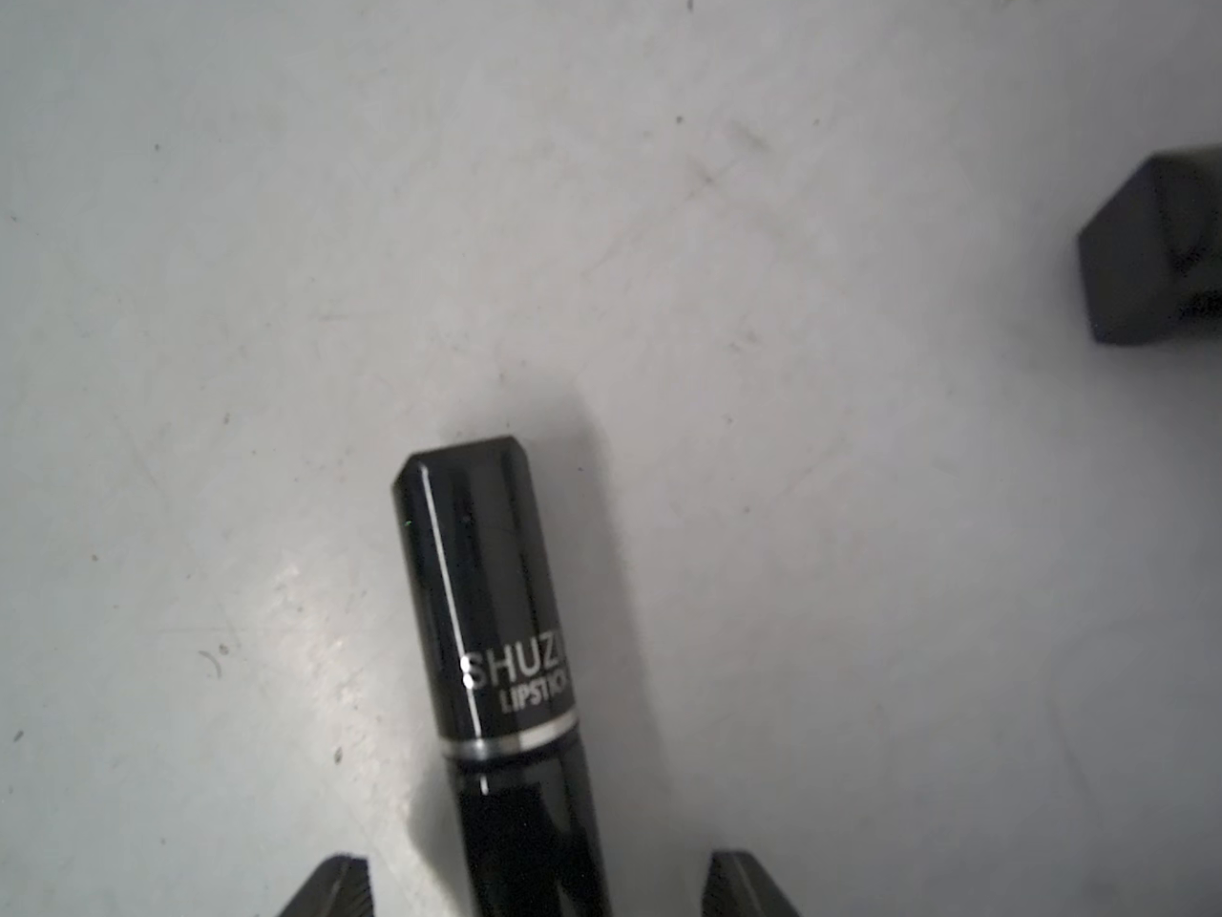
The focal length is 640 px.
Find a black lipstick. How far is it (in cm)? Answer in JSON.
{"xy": [495, 653], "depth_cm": 8.7}
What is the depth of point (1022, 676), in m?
0.087
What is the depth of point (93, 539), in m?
0.120
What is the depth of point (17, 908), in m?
0.127
